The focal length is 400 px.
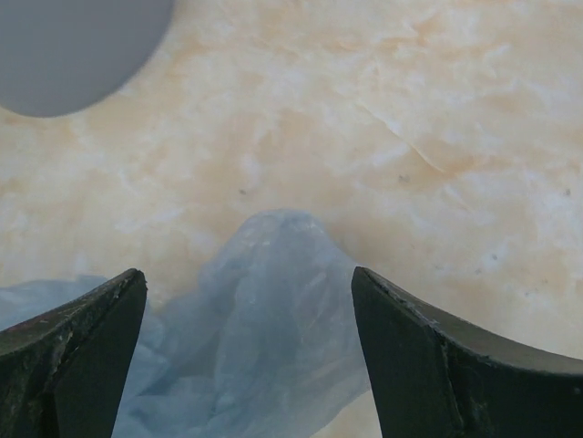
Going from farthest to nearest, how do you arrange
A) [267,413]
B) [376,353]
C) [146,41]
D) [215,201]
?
[146,41], [215,201], [267,413], [376,353]

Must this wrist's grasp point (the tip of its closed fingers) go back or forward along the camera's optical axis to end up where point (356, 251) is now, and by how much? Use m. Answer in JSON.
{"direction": "forward", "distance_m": 0.090}

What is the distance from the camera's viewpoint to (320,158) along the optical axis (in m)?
0.257

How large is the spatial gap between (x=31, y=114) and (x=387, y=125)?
271 millimetres

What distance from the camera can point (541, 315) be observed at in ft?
0.708

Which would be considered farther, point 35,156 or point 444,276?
point 35,156

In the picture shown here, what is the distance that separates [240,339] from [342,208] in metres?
0.100

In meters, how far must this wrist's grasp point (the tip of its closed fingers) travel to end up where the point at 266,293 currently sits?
0.089

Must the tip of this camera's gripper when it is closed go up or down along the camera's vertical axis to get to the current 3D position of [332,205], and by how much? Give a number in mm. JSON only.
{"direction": "up", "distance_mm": 30}

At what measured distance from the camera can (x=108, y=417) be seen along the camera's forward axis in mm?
108

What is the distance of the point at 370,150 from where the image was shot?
0.254 meters

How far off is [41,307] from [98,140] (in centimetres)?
12.6

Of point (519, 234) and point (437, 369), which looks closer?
point (437, 369)

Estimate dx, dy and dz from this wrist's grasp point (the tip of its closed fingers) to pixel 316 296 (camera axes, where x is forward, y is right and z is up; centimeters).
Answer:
(8.2, 3.0, -2.3)

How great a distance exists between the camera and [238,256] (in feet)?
0.802

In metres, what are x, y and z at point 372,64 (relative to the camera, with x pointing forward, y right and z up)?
(0.270, 0.054, 0.104)

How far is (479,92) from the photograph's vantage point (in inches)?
10.00

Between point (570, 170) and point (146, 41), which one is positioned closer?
point (570, 170)

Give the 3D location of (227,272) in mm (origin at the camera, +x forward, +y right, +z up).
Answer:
(243, -40, -33)

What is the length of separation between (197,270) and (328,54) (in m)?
0.173

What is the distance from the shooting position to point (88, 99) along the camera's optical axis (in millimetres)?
289

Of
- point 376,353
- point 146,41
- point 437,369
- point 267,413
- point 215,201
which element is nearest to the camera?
point 437,369

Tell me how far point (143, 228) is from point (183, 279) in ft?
0.155

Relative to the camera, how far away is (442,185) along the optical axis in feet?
0.792

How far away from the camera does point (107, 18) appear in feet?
0.811

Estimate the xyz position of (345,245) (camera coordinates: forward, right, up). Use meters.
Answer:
(0.239, 0.032, -0.016)

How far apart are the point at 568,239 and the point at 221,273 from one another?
0.643ft
